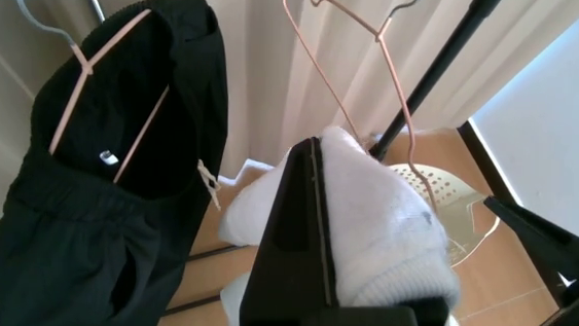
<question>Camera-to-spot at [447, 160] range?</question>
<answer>1.67 m</answer>
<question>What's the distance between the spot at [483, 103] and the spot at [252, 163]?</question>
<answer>1.09 m</answer>
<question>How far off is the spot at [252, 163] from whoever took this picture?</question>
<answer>1.50 m</answer>
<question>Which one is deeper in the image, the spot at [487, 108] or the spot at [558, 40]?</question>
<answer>The spot at [487, 108]</answer>
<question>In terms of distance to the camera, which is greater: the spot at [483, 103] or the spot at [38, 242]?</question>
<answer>The spot at [483, 103]</answer>
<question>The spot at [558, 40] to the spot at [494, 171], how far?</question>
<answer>0.61 m</answer>
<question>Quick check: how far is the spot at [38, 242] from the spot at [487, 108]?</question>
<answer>1.71 m</answer>
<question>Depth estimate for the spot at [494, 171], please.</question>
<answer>1.56 m</answer>
